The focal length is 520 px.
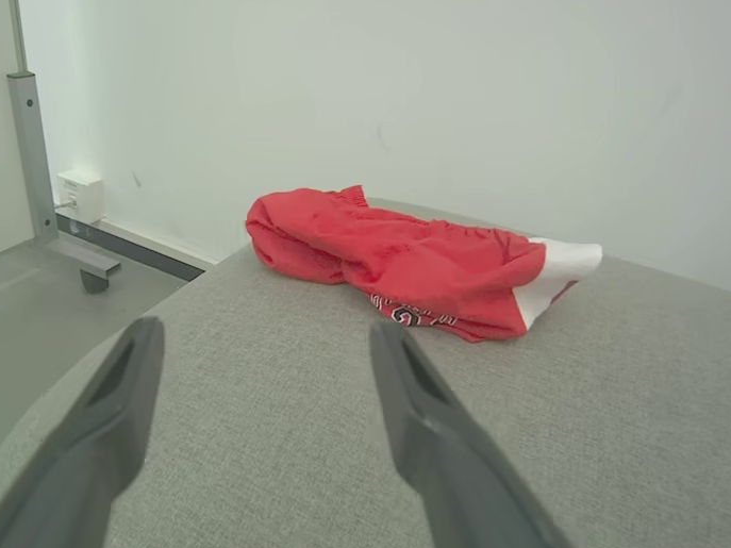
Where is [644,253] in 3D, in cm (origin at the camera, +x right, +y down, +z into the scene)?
(34.0, -2.2, 72.7)

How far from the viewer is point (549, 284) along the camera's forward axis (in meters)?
0.35

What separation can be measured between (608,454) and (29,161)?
3.135 ft

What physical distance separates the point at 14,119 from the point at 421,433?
3.258 feet

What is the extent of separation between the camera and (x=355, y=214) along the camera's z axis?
1.422ft

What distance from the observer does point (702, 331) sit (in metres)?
0.41

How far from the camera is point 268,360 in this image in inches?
12.50

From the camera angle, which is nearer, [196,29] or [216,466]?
[216,466]

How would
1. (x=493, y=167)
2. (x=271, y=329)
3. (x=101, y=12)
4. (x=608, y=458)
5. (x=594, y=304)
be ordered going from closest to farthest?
(x=608, y=458)
(x=271, y=329)
(x=594, y=304)
(x=493, y=167)
(x=101, y=12)

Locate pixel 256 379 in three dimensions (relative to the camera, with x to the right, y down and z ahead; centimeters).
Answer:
(-6.4, 6.3, 30.1)

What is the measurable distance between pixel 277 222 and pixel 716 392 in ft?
0.98

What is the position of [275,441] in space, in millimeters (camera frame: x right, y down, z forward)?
(-46, 88, 264)

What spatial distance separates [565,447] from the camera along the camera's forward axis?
288 millimetres

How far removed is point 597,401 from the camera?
1.056ft

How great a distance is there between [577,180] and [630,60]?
140mm

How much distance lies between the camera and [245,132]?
84.8 cm

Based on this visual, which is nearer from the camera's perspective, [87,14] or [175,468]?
[175,468]

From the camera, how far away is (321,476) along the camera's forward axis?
25.0 cm

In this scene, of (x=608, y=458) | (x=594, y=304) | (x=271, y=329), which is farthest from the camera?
(x=594, y=304)

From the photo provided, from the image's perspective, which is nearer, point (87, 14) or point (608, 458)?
point (608, 458)

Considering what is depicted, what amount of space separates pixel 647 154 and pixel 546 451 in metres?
0.52

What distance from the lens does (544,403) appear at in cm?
31.5

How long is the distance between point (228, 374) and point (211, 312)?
73 mm
